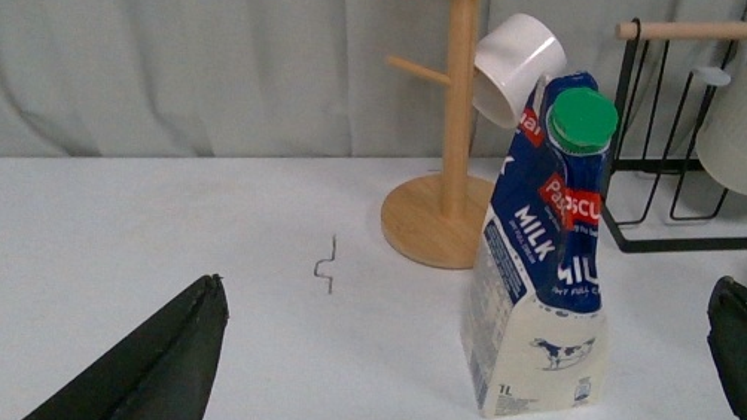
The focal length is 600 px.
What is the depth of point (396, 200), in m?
0.54
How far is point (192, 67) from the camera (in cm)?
54.3
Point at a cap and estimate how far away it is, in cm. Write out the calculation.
Location: (582, 118)
Edge pixels: (566, 151), (596, 92)
Apparent span = sqrt((596 - 566)**2 + (151 - 92)**2) = 66 px
Physical span ~ 3.2 cm
Distance = focal length * physical span / apparent span = 600 * 3.2 / 66 = 29.1 cm
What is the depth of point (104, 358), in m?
0.08
